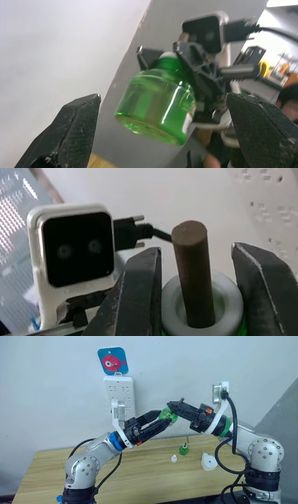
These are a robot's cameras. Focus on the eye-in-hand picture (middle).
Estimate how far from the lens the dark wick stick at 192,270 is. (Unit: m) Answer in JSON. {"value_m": 0.078}
